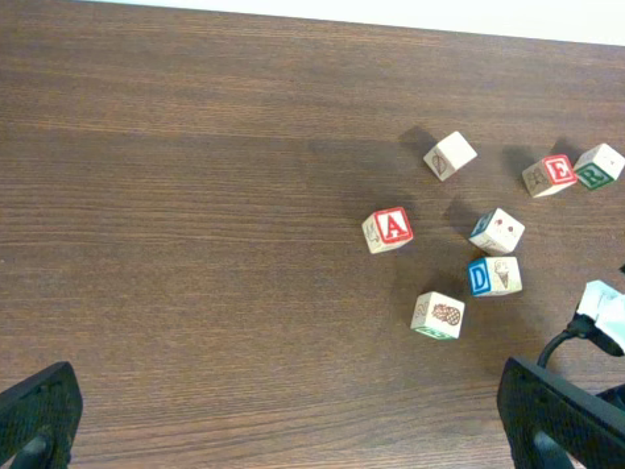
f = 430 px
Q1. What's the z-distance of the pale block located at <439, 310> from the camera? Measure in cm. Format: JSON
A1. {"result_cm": 35.4}

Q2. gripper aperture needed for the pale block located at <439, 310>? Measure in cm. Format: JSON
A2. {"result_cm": 3.8}

